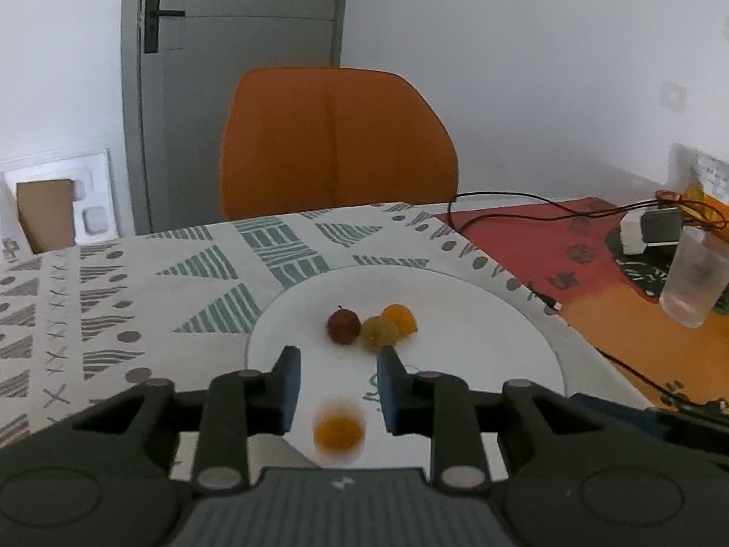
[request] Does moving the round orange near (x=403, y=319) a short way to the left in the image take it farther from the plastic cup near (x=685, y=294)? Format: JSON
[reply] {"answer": "yes"}
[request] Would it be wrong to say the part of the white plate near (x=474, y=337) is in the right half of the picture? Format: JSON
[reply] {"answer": "no"}
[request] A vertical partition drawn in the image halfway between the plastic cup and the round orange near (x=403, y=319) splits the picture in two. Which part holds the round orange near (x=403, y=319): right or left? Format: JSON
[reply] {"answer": "left"}
